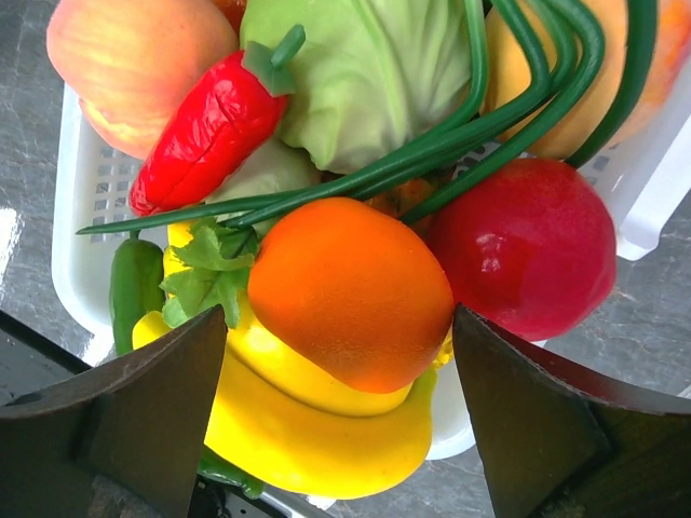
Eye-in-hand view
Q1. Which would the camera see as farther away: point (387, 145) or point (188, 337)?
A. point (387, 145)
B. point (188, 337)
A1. A

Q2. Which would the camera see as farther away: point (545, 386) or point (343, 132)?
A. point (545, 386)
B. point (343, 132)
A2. B

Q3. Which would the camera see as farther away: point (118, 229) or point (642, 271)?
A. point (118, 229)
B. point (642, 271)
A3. B

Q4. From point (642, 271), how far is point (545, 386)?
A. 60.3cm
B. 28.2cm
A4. B

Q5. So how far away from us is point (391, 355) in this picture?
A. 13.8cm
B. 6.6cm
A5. A

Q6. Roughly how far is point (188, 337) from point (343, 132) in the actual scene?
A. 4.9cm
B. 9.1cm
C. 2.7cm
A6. B

